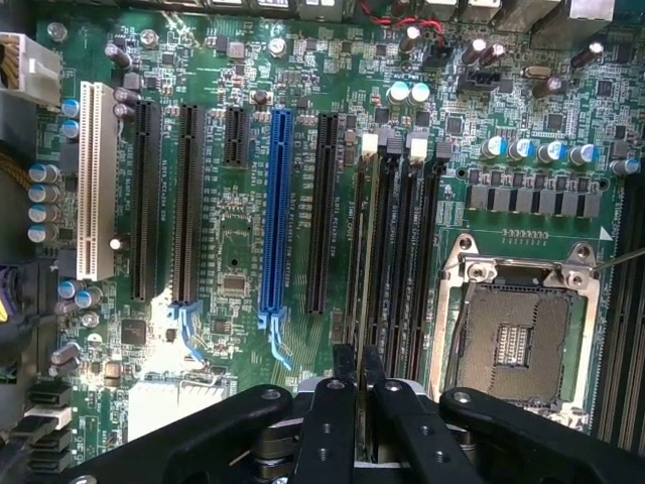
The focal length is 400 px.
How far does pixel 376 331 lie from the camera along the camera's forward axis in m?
0.186

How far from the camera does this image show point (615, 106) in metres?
0.179

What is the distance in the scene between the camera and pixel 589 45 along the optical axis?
0.575ft

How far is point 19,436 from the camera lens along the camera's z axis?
172 mm

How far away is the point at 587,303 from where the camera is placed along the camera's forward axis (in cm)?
18.6

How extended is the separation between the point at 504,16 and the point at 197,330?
195 mm

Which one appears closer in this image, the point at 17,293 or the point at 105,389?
the point at 17,293

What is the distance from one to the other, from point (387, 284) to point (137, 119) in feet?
0.437

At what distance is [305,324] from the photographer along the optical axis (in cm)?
18.8

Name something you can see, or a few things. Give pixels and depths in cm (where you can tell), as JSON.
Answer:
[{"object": "white latch", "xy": [370, 144], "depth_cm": 16.4}, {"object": "ram", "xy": [368, 273]}, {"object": "empty processor socket", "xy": [514, 334], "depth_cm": 18.7}]

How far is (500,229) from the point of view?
0.184 m

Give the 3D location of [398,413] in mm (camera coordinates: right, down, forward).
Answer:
(19, 40, 95)

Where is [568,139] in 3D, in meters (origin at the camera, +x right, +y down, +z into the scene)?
(0.113, -0.049, 0.180)

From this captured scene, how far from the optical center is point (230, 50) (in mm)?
176

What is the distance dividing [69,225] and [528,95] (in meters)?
0.220

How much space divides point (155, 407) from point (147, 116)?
0.433ft

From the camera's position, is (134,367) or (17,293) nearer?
(17,293)
